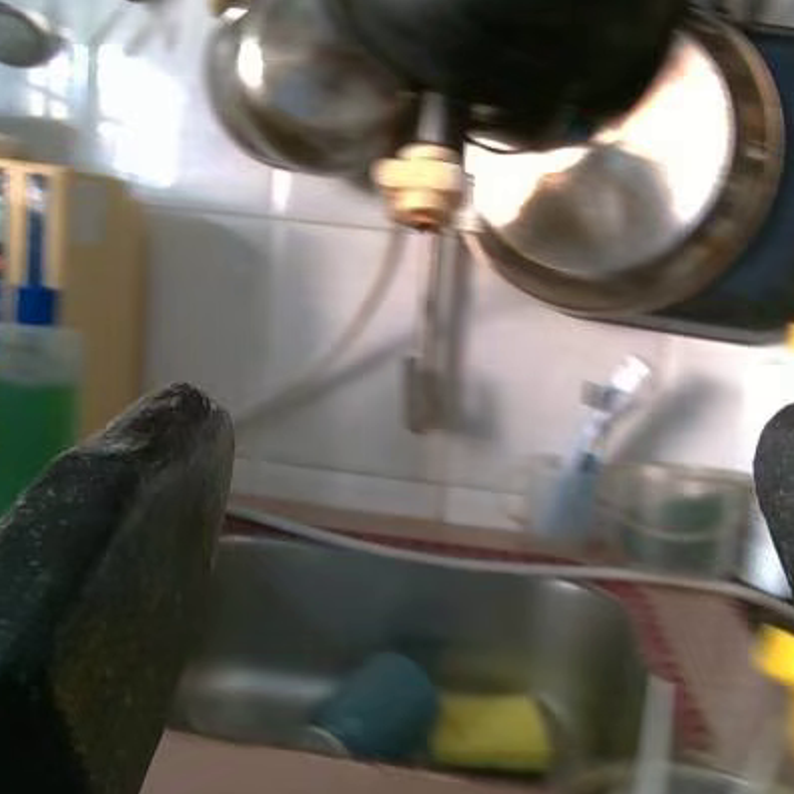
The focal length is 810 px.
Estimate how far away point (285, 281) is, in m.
0.753
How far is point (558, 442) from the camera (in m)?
0.744
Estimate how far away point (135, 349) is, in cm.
74.3
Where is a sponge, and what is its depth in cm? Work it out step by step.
Position in the image: (492, 732)
Opposite edges: (437, 727), (551, 736)
Apparent size = √((551 - 437)² + (736 - 727)²) = 114 px
True size ≈ 9.3 cm
Depth = focal length · true size / apparent size = 810 · 9.3 / 114 = 66.1 cm
